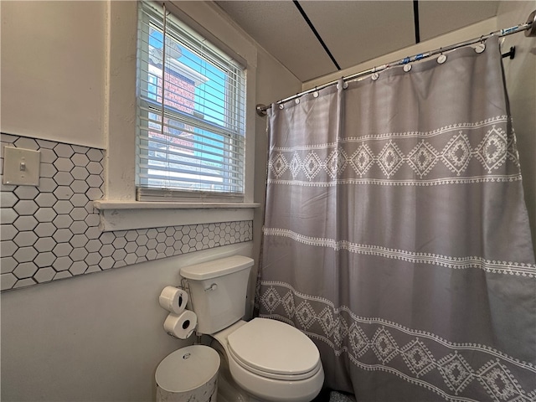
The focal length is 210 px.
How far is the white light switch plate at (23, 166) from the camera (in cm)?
64.1
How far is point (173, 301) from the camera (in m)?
0.942
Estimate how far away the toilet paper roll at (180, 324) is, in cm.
95.7
